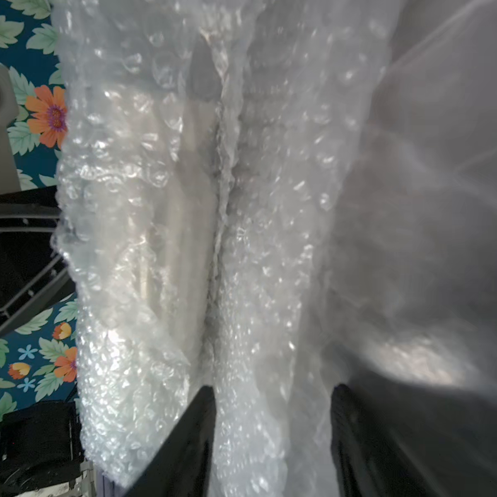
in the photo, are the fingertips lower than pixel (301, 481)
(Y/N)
N
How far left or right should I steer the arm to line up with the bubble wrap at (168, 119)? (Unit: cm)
3 to the left
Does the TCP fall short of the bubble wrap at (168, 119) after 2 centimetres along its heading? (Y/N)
Y
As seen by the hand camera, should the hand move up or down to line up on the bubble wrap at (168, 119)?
up
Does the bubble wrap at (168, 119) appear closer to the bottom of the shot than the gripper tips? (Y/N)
N
